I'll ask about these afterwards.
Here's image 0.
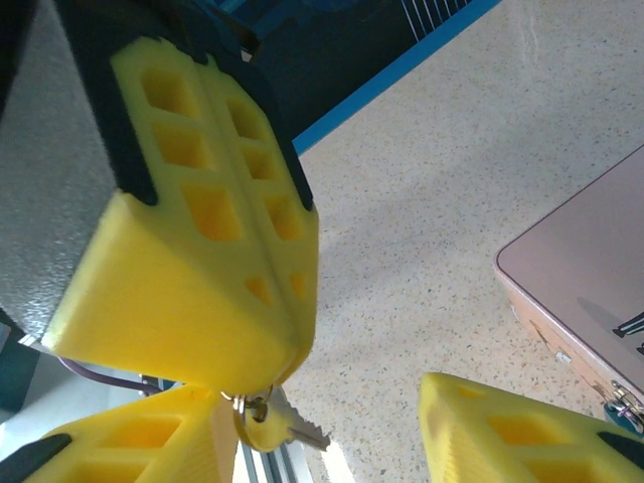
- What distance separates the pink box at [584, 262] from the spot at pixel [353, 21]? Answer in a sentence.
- The spot at pixel [353, 21] lies at a distance from the pink box at [584, 262] of about 59.0 centimeters.
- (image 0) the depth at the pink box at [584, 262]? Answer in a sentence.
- By my estimate, the pink box at [584, 262] is 26.4 centimeters from the camera.
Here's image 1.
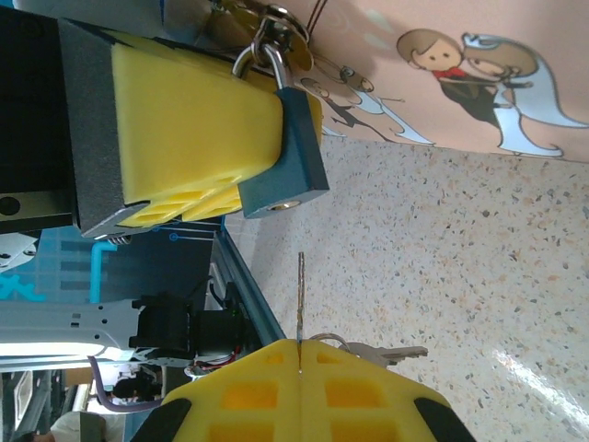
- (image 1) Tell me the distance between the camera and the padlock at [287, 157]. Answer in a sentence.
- The distance between the lens and the padlock at [287, 157] is 7.7 centimeters.
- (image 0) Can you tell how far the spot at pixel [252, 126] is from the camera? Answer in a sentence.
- By my estimate, the spot at pixel [252, 126] is 8.7 centimeters from the camera.
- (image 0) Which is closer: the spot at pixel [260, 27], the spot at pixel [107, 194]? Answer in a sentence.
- Out of the spot at pixel [260, 27] and the spot at pixel [107, 194], closest to the camera is the spot at pixel [107, 194].
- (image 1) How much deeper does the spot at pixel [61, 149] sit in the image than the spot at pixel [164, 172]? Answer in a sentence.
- Seen from the camera, the spot at pixel [61, 149] lies further off than the spot at pixel [164, 172] by about 3.7 centimeters.
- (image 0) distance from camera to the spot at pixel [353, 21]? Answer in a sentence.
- The depth of the spot at pixel [353, 21] is 67.9 centimeters.
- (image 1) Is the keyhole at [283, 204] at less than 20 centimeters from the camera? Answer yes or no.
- Yes.
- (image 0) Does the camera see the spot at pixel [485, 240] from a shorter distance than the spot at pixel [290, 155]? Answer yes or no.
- No.
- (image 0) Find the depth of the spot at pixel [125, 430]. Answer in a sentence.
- By my estimate, the spot at pixel [125, 430] is 7.0 centimeters from the camera.
